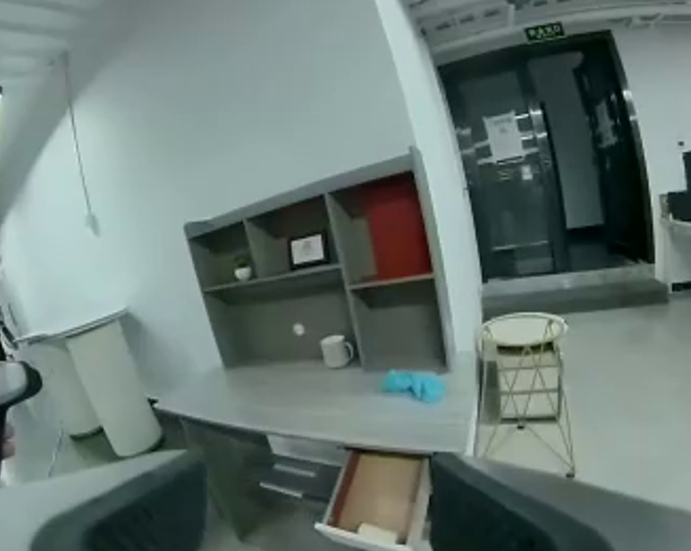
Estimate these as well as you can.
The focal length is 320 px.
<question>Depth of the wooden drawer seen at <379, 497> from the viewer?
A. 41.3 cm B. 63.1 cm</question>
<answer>B</answer>
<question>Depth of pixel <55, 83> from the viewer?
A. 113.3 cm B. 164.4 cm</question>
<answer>B</answer>
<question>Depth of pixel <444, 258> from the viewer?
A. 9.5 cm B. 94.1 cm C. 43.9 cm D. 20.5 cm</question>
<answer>B</answer>
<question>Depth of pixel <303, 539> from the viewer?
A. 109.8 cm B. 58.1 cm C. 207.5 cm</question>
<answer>A</answer>
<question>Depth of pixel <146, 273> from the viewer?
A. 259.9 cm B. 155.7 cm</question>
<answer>B</answer>
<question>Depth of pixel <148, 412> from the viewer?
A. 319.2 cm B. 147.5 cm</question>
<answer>B</answer>
